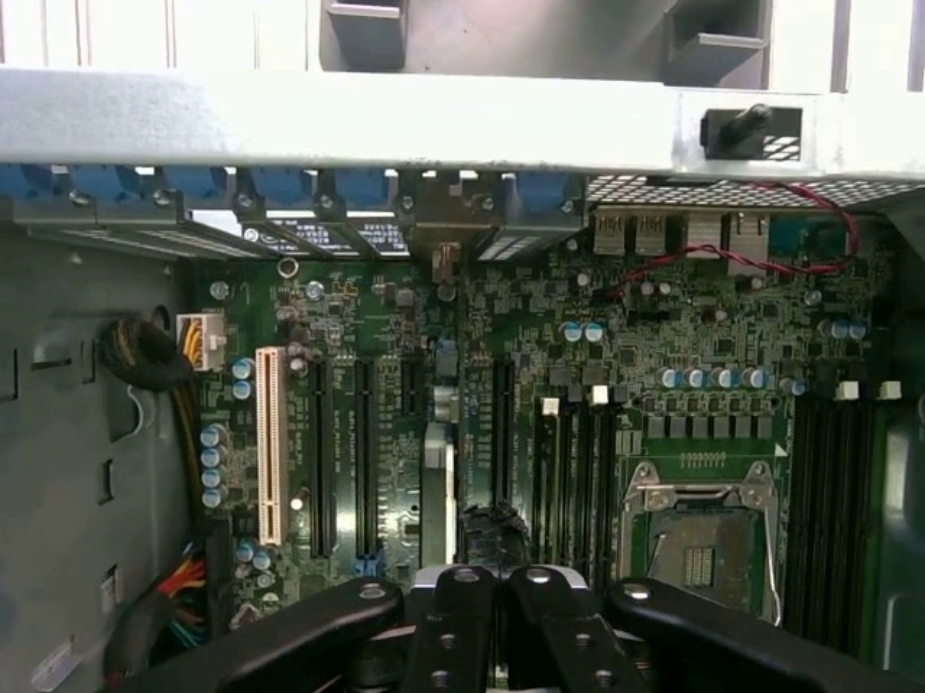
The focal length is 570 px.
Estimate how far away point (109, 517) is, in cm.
19.7
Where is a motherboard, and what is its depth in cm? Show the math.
Position in the image: (386, 403)
Edge pixels: (203, 423), (795, 416)
Span in the image = √((795 - 203)² + (423 - 416)²) = 592 px
Physical span ≈ 27.4 cm
Distance = focal length · physical span / span in the image = 570 · 27.4 / 592 = 26.4 cm
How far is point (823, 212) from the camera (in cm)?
23.3
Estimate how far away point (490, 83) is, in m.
0.10
